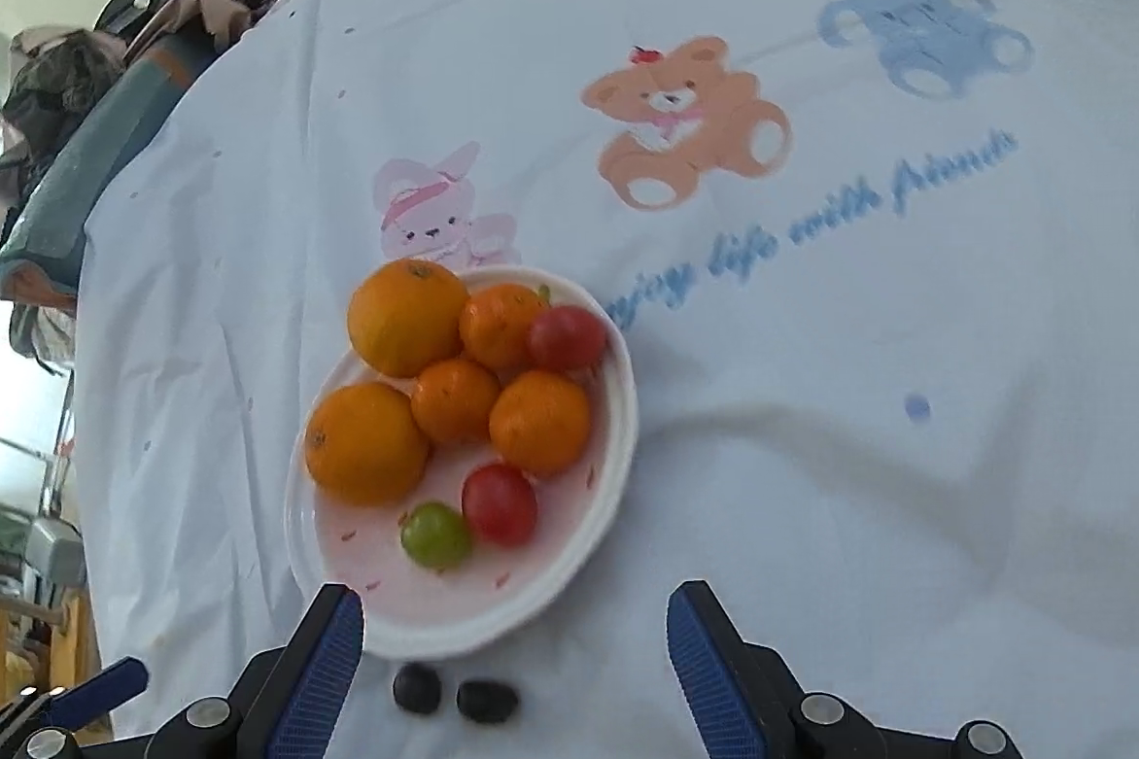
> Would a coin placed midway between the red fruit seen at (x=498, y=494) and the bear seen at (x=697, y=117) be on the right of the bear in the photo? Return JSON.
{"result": "no"}
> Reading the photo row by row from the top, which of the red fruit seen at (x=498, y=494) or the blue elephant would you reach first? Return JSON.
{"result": "the blue elephant"}
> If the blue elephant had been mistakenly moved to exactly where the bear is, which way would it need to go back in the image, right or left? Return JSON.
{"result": "right"}
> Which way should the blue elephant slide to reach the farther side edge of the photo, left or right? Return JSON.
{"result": "left"}
